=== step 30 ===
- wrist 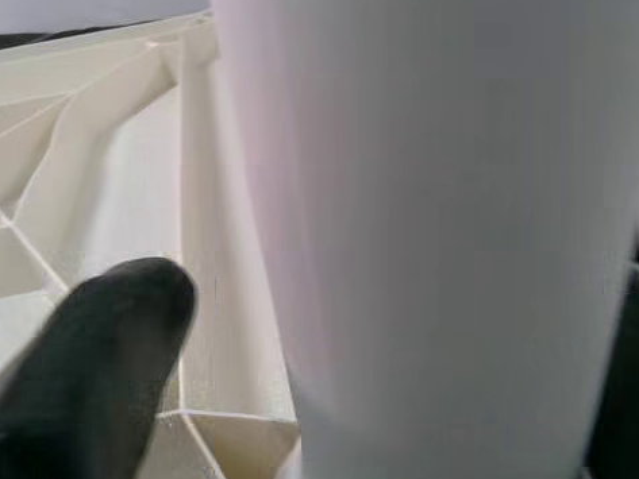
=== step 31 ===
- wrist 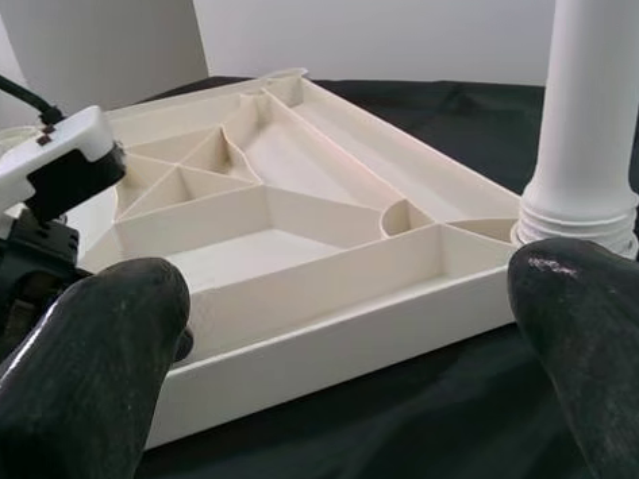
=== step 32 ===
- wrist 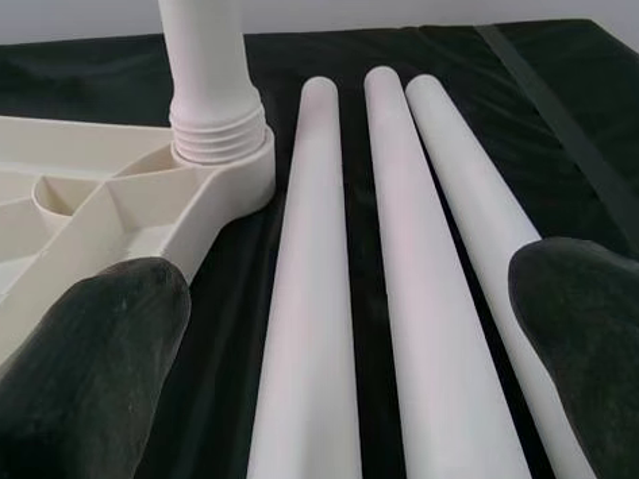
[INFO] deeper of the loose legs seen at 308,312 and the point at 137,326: The loose legs seen at 308,312
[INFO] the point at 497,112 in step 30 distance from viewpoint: 54 mm
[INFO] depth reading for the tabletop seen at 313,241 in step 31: 344 mm
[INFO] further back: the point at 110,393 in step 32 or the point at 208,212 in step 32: The point at 208,212 in step 32
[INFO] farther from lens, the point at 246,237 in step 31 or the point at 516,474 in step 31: The point at 246,237 in step 31
